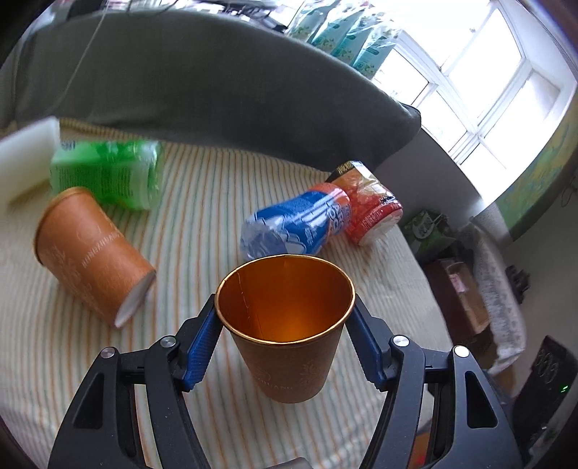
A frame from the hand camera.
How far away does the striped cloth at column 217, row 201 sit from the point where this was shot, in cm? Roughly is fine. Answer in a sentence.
The striped cloth at column 217, row 201 has a depth from the camera of 24 cm.

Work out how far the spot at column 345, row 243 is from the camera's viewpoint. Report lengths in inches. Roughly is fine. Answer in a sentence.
In camera coordinates, the spot at column 345, row 243 has a depth of 12 in.

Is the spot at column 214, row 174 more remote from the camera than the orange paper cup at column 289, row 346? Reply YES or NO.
YES.

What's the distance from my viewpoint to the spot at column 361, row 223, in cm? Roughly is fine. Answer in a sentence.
The estimated depth of the spot at column 361, row 223 from the camera is 26 cm.

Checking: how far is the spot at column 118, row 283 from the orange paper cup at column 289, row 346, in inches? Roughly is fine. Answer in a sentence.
The estimated distance from the orange paper cup at column 289, row 346 to the spot at column 118, row 283 is 4 in.

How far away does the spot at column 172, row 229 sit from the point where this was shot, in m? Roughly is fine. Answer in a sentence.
The camera is separated from the spot at column 172, row 229 by 0.19 m.

